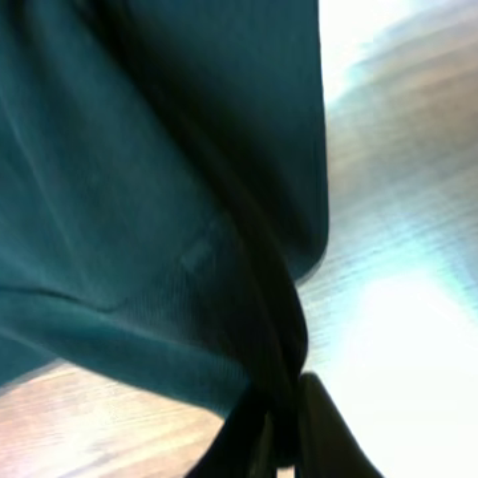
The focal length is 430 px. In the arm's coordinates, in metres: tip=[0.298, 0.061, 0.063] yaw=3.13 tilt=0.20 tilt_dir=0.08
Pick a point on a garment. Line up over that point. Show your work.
Garment: pixel (94, 163)
Spot straight below the gripper: (323, 251)
Error right in the image ≈ -0.071 m
Error up in the image ≈ 0.034 m
Image right, in the arm's axes = (cos(yaw), sin(yaw)) = (cos(3.13), sin(3.13)) = (-1.000, 0.012)
Image up, in the arm's axes = (-sin(yaw), cos(yaw)) = (-0.012, -1.000)
Move = error right × image right + error up × image up = -0.071 × (-1.000, 0.012) + 0.034 × (-0.012, -1.000) = (0.071, -0.035) m
New position = tip + move = (0.298, 0.061) + (0.071, -0.035) = (0.369, 0.026) m
Length of the move = √(0.071² + (-0.035)²) = 0.079 m
Lined up before moving (within 0.02 m)? 0.079 ≥ 0.02, so no
